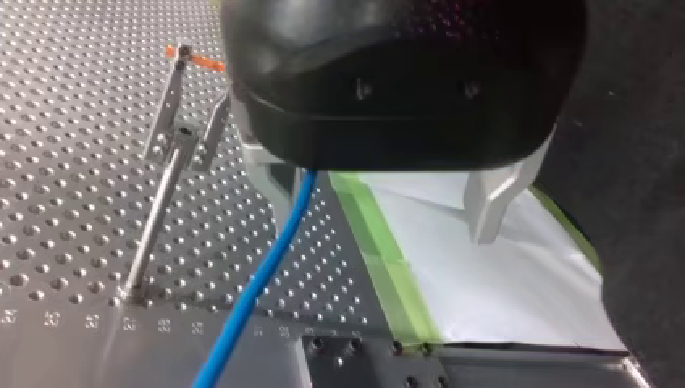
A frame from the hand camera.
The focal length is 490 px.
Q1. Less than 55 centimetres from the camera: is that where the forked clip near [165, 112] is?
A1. yes

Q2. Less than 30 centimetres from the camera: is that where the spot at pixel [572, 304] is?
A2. no

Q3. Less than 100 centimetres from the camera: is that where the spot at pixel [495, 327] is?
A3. yes

